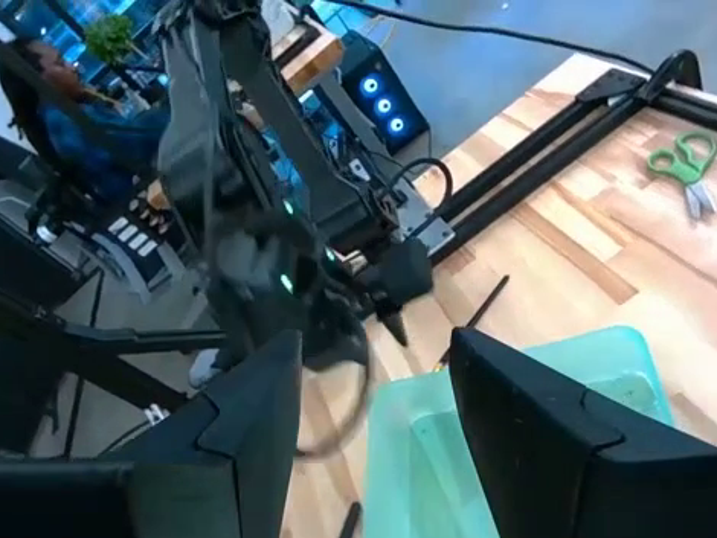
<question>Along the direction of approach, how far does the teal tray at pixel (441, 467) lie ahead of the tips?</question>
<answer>Around 29.4 cm forward.</answer>
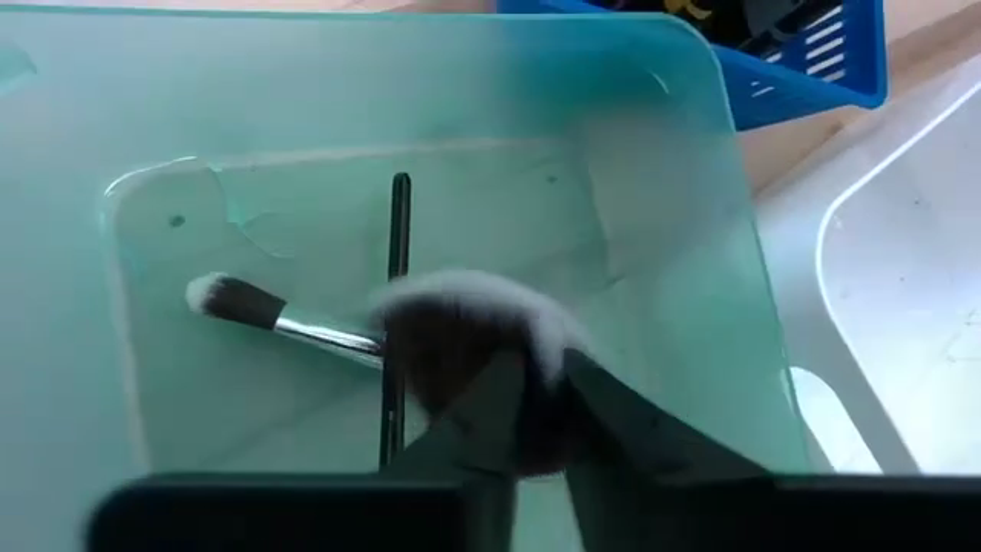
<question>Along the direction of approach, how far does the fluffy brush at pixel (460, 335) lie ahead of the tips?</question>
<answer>Around 1.8 cm forward.</answer>
